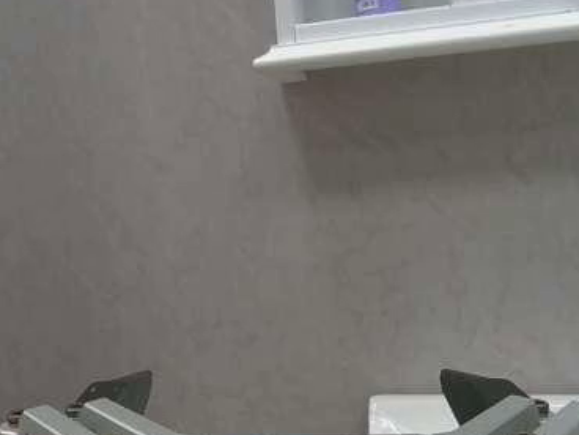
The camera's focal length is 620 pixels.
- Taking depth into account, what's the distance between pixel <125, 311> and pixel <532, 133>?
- 0.515 m
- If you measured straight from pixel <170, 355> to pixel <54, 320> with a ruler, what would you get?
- 0.162 m
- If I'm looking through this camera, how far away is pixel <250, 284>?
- 0.730 m
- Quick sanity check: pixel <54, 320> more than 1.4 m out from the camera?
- No
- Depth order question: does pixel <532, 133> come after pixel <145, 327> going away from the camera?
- No
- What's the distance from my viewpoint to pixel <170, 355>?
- 0.762 m
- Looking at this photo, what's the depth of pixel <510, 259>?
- 0.671 m
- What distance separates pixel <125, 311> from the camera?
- 0.764 m
